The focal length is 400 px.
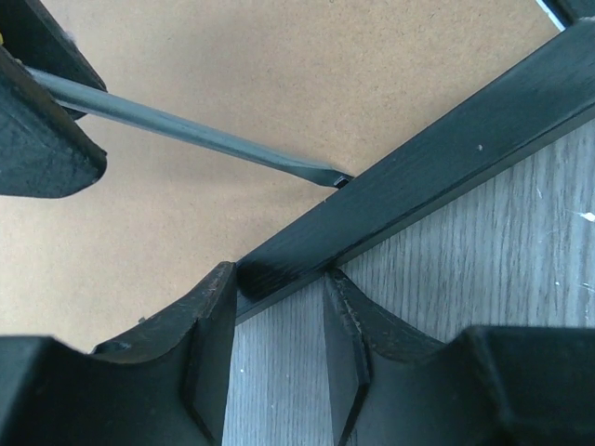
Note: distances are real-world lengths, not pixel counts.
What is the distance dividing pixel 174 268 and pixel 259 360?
5.6cm

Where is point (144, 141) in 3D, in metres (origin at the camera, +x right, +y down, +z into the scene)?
(-0.071, -0.038, 0.185)

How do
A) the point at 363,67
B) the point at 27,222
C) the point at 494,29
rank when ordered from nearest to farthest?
the point at 494,29 → the point at 363,67 → the point at 27,222

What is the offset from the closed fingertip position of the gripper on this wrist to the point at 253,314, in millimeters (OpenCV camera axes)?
(-11, 19, 15)

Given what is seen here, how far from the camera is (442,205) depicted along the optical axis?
0.129m

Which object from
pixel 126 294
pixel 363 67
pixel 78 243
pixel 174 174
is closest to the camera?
pixel 363 67

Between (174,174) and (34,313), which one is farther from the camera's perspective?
(34,313)

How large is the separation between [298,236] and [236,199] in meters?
0.034

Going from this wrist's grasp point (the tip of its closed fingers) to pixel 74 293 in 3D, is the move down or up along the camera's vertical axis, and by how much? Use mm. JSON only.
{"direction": "down", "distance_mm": 22}

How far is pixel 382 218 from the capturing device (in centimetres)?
11.9

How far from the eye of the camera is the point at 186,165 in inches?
6.70

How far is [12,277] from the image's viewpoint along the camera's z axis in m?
0.272

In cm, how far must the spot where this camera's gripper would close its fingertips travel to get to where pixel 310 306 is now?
2.3

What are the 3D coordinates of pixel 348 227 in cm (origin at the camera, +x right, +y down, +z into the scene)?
(1.6, 0.1, 12.5)

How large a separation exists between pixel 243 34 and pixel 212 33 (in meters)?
0.017

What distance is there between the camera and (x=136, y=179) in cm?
19.0

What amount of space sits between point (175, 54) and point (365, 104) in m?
0.096

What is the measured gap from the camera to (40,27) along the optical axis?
7.8 centimetres

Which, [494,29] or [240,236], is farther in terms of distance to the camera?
[240,236]

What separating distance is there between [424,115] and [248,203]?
0.227 ft

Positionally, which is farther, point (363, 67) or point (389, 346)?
point (363, 67)

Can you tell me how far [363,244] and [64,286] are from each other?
192 millimetres

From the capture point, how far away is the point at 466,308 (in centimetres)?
13.0

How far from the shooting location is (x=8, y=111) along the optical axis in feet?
0.200

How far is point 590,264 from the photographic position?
0.112m

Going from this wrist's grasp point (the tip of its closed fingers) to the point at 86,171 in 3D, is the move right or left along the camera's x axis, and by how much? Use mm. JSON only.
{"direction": "left", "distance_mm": 32}

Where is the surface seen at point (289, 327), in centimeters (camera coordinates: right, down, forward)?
(-0.3, 4.4, 16.8)
